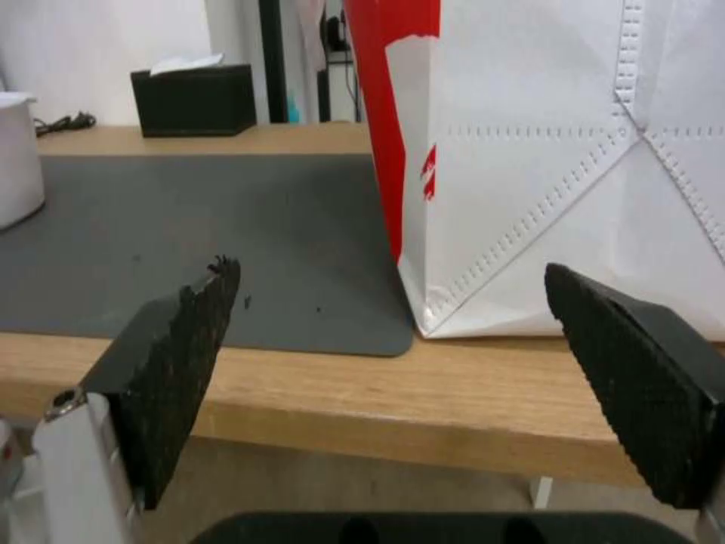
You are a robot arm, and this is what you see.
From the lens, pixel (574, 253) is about 9 inches away.
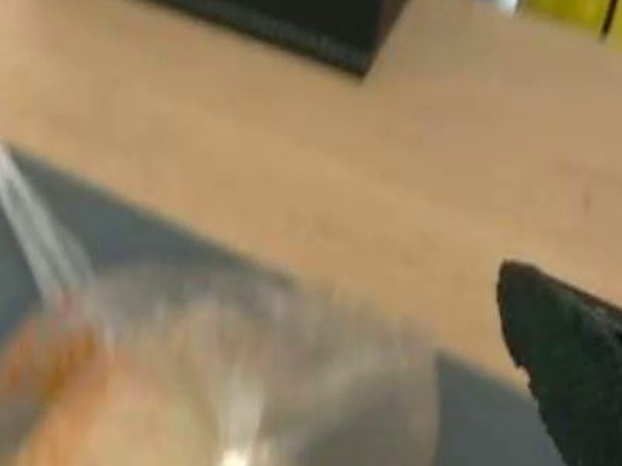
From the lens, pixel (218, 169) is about 11 inches away.
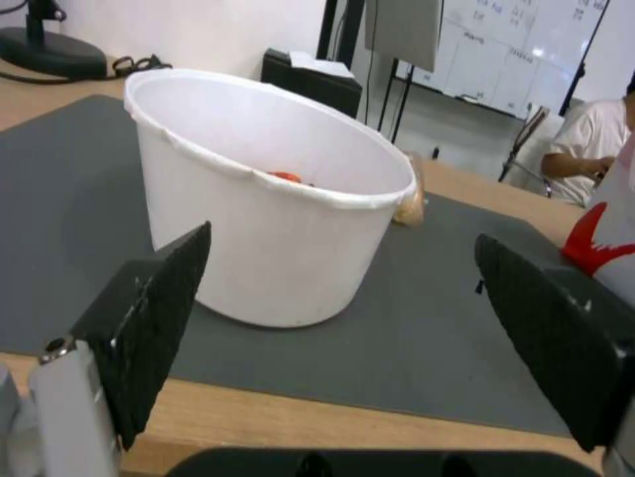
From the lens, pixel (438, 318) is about 12 inches away.
